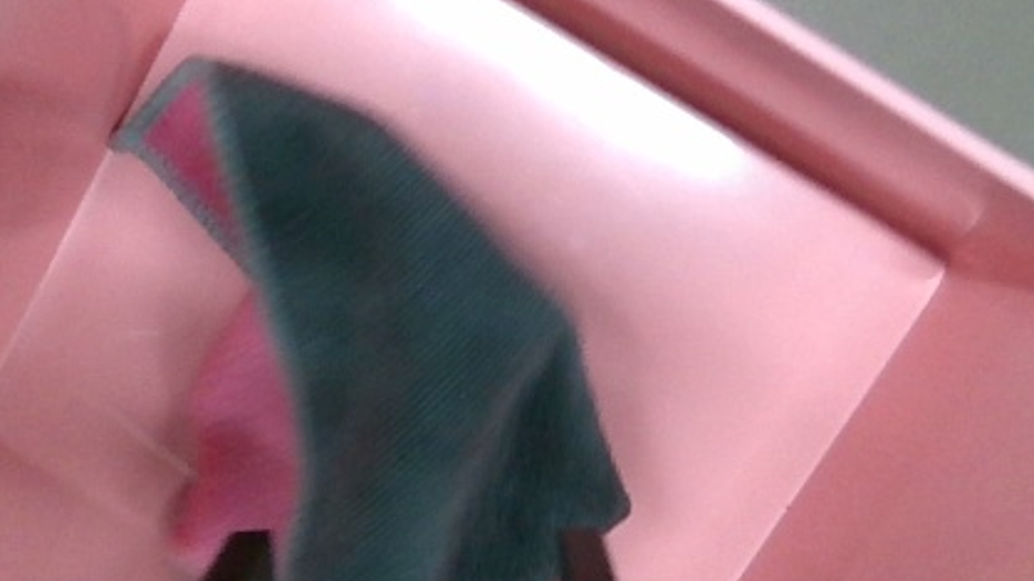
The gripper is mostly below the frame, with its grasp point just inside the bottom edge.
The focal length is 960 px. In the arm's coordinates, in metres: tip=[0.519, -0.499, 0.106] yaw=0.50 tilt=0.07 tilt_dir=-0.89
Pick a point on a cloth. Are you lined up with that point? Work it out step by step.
Cloth: pixel (451, 443)
Going straight down, the gripper lands at: (428, 430)
Offset right in the image ≈ 0.005 m
Offset up in the image ≈ -0.004 m
Image right, in the arm's axes = (cos(yaw), sin(yaw)) = (cos(0.50), sin(0.50)) = (0.878, 0.479)
Image up, in the arm's axes = (-sin(yaw), cos(yaw)) = (-0.479, 0.878)
Move = offset right × image right + offset up × image up = 0.005 × (0.878, 0.479) + (-0.004) × (-0.479, 0.878) = (0.006, -0.001) m
Goal = tip + move = (0.519, -0.499) + (0.006, -0.001) = (0.525, -0.500) m
Length of the move = √(0.006² + (-0.001)²) = 0.006 m
Lined up (within 0.02 m)? 0.006 < 0.02, so yes
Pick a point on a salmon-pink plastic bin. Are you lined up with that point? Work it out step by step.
Salmon-pink plastic bin: pixel (923, 411)
Going straight down, the gripper lands at: (428, 430)
Offset right in the image ≈ 0.133 m
Offset up in the image ≈ -0.010 m
Image right, in the arm's axes = (cos(yaw), sin(yaw)) = (cos(0.50), sin(0.50)) = (0.878, 0.479)
Image up, in the arm's axes = (-sin(yaw), cos(yaw)) = (-0.479, 0.878)
Move = offset right × image right + offset up × image up = 0.133 × (0.878, 0.479) + (-0.010) × (-0.479, 0.878) = (0.122, 0.055) m
Goal = tip + move = (0.519, -0.499) + (0.122, 0.055) = (0.641, -0.444) m
Length of the move = √(0.122² + 0.055²) = 0.134 m
Lined up (within 0.02 m)? 0.134 ≥ 0.02, so no
